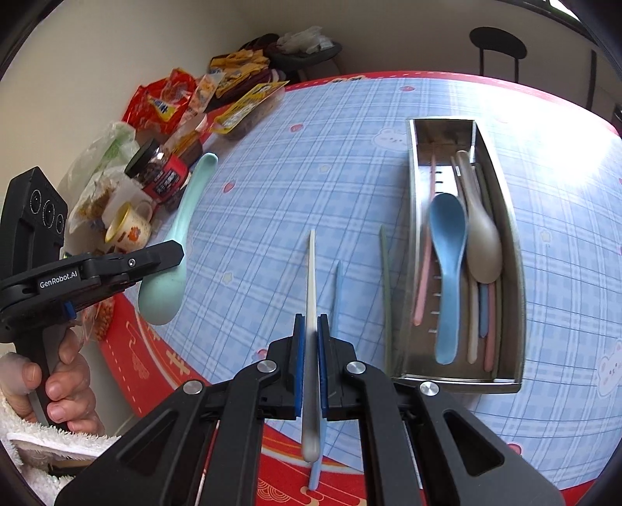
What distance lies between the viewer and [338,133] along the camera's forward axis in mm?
332

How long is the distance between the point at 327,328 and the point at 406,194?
7.64 inches

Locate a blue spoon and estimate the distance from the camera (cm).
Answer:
(447, 264), 17.1 cm

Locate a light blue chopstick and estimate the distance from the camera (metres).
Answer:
(336, 288), 0.224 metres

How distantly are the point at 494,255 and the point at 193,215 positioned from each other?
0.438 metres

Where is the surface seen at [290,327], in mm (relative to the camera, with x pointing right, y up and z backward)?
(-18, -66, -226)

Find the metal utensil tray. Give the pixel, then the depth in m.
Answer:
(513, 272), 0.132 m

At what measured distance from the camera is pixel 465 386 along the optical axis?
0.113 meters

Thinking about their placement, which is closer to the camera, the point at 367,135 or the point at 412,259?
the point at 412,259

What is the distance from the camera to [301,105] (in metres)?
0.425

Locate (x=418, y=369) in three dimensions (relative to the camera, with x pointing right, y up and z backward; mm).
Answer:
(87, -88, -164)

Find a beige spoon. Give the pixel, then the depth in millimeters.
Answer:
(480,233), 164 millimeters

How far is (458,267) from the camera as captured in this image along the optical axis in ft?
0.536

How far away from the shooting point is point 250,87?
27.08 inches

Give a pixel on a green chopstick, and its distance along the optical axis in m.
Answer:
(386, 296), 0.200 m

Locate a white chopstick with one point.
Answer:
(311,311)

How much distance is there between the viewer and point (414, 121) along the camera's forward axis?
0.233 metres

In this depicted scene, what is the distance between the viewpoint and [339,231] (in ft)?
0.828

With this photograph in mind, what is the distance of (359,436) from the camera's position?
0.155 metres

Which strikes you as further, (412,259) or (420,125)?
(420,125)

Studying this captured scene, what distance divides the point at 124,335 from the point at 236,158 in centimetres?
41.3

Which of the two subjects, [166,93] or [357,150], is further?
[166,93]

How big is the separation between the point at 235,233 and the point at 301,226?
10.2cm
